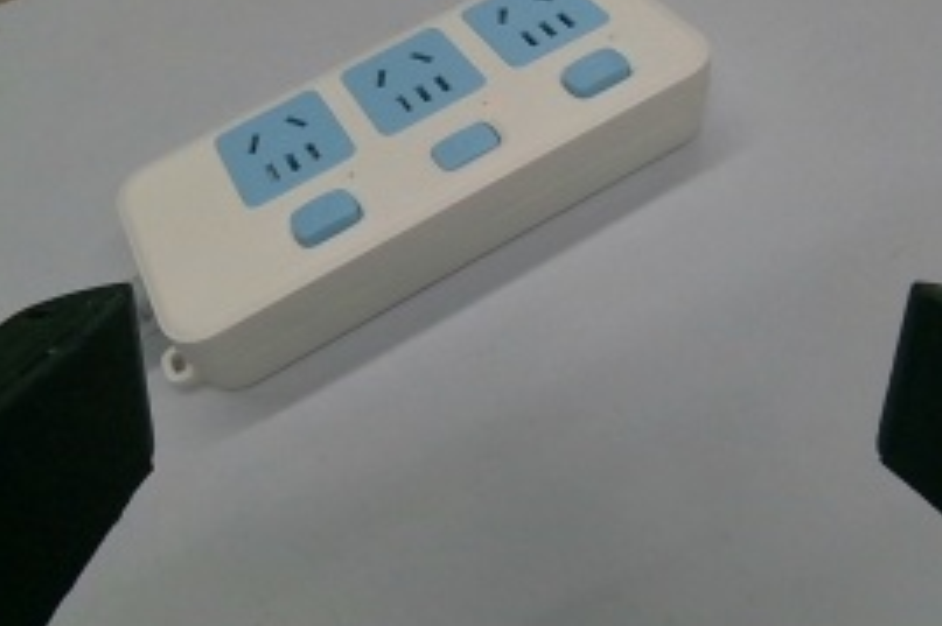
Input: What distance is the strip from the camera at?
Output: The camera is separated from the strip by 20 cm.
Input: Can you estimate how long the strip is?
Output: The object referred to as the strip is roughly 16 cm long.
